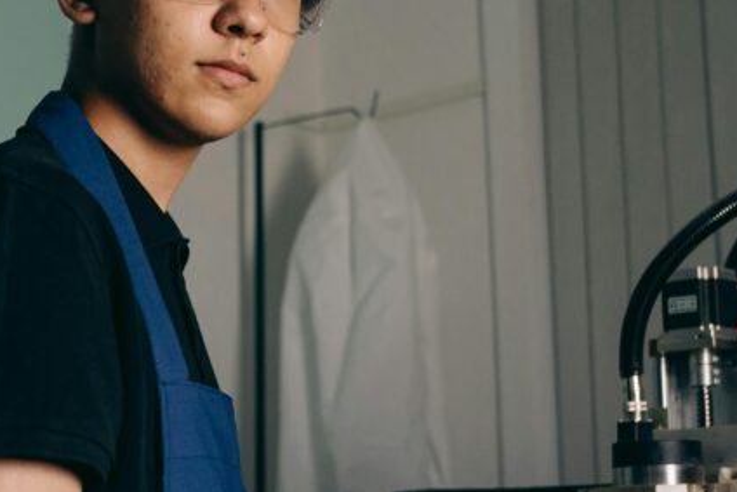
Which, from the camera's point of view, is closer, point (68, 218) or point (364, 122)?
point (68, 218)

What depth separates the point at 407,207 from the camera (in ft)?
9.26

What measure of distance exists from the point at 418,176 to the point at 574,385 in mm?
520

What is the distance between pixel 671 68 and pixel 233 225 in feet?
2.89

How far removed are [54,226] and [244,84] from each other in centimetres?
26

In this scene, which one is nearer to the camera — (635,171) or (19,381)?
(19,381)

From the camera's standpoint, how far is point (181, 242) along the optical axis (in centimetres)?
113

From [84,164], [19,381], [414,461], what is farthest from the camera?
[414,461]

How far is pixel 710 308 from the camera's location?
136 centimetres

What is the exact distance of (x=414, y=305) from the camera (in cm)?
277

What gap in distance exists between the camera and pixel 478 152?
294 centimetres

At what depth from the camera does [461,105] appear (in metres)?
2.98

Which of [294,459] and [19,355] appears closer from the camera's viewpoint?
[19,355]

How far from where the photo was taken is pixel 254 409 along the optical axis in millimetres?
3018

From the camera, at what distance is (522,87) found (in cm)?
290

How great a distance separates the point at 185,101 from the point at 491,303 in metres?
1.85

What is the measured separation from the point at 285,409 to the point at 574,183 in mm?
668

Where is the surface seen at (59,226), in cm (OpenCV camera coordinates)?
(-18, -1, 87)

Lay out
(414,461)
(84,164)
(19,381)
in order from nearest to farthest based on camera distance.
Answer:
1. (19,381)
2. (84,164)
3. (414,461)

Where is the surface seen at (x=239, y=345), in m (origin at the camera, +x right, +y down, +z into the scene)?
(-0.25, 0.19, 3.00)

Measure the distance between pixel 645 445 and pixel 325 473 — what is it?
4.89ft

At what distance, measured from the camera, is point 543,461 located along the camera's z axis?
110 inches

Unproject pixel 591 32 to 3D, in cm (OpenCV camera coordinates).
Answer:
(40, -39, 287)
